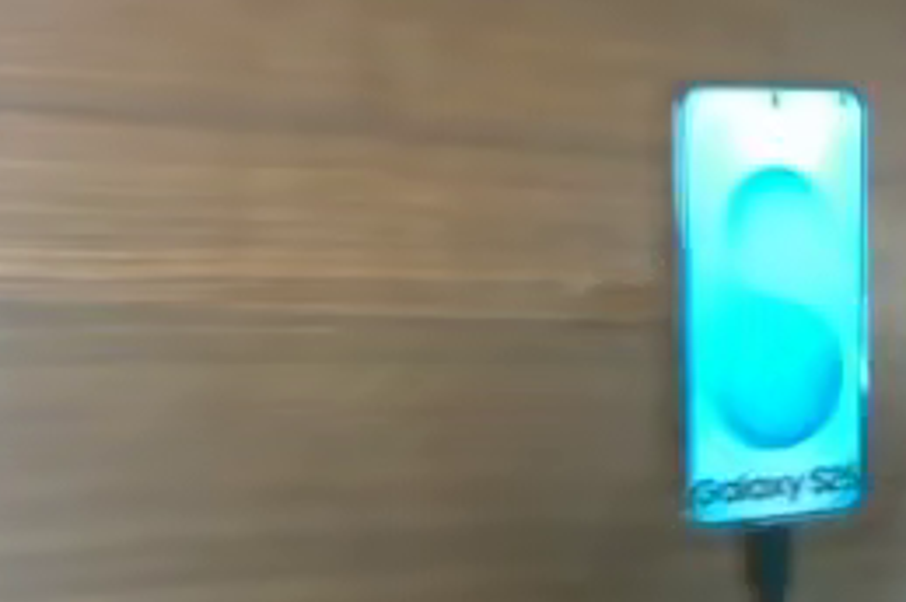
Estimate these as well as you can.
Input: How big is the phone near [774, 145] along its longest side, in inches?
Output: 5.7 inches.
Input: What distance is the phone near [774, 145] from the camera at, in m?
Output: 0.373 metres.
